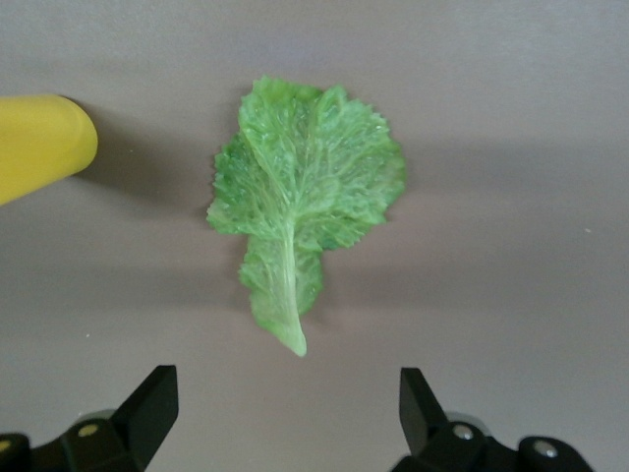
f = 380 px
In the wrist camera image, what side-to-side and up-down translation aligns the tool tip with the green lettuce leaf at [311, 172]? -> right: 0.8 centimetres, up: 9.1 centimetres
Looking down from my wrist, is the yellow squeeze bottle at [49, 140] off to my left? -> yes
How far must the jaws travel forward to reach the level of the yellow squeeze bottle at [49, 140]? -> 4.0 centimetres
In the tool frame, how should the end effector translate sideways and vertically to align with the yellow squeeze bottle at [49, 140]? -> left: 12.4 centimetres, up: 10.5 centimetres
